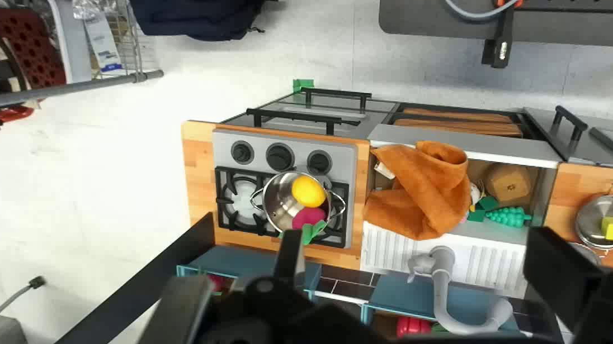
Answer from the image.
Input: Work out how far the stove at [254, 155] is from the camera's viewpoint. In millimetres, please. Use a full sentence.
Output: The camera's distance to the stove at [254, 155] comes out to 801 millimeters.
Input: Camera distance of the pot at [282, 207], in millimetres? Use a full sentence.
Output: The distance from the camera to the pot at [282, 207] is 774 millimeters.
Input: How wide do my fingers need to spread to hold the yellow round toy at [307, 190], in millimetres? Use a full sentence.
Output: The width across the yellow round toy at [307, 190] works out to 63 millimeters.
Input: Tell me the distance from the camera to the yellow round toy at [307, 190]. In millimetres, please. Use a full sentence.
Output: The distance from the camera to the yellow round toy at [307, 190] is 716 millimeters.
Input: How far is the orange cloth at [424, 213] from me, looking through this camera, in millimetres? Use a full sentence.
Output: Relative to the camera, the orange cloth at [424, 213] sits at a depth of 723 millimeters.
